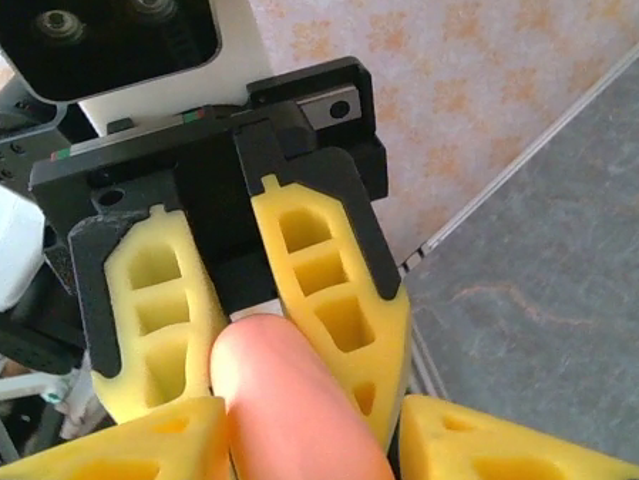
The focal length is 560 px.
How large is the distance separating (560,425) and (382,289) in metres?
0.432

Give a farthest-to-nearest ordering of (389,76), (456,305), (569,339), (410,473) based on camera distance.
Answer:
(389,76) → (456,305) → (569,339) → (410,473)

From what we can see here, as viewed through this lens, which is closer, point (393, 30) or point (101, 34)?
point (101, 34)

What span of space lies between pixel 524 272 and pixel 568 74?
0.310 m

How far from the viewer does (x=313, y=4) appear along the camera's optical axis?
2.099 feet

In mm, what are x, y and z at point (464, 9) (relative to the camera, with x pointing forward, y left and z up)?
(667, -178, 282)

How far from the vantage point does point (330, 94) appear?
0.499 ft

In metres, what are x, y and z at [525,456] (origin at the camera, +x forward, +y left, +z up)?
(0.072, -0.026, -0.027)

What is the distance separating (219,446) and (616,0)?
0.791 m

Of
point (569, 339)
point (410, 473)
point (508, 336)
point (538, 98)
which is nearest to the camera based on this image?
point (410, 473)

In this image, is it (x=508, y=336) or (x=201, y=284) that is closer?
(x=201, y=284)

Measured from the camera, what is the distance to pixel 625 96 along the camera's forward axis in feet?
2.033

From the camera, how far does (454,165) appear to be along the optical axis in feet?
2.551

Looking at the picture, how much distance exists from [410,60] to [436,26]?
51 mm

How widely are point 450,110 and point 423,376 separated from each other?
1.134ft

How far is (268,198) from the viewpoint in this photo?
0.412 feet

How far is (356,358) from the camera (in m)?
0.111

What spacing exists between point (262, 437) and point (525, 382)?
0.493m

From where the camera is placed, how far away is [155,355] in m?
0.110

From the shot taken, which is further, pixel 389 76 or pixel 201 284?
pixel 389 76

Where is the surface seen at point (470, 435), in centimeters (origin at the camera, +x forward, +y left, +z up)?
(7.7, -2.0, -2.6)

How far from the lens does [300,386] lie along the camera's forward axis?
9.0 centimetres

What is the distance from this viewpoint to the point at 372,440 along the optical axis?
86mm
